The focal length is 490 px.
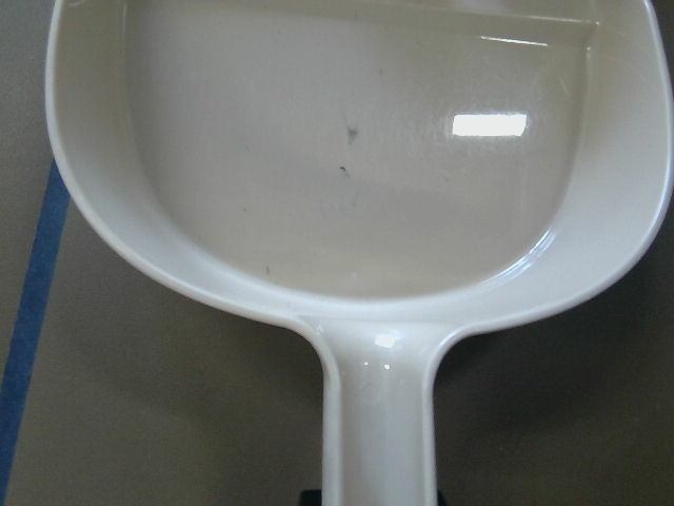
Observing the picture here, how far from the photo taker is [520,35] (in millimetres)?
224

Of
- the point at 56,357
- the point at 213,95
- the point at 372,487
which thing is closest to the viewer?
the point at 372,487

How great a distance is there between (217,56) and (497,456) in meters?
0.201

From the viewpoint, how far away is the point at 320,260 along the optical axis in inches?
7.84

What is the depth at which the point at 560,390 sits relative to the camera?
0.658ft

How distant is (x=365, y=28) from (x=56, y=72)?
12.6 centimetres

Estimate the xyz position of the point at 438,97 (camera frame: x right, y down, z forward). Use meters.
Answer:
(0.045, -0.070, 0.217)

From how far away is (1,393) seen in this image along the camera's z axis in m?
0.179

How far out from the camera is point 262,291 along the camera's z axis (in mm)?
189

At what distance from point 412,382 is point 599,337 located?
0.380ft

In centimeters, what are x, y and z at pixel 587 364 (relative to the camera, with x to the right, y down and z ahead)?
(10.4, 4.5, 20.4)

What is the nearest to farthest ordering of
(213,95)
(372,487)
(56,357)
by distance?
(372,487) < (56,357) < (213,95)

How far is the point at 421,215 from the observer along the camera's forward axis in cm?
20.6

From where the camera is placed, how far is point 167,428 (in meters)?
0.183

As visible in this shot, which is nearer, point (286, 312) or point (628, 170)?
point (286, 312)

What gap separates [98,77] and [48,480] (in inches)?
6.00

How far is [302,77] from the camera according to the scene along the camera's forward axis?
0.212m

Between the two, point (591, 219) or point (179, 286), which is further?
point (591, 219)

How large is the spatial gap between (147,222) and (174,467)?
0.092 meters

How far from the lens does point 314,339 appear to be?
0.461 ft

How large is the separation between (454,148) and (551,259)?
6.2 cm

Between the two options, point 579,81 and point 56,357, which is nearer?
point 56,357

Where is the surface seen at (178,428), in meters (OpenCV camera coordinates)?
(-0.059, 0.065, 0.183)
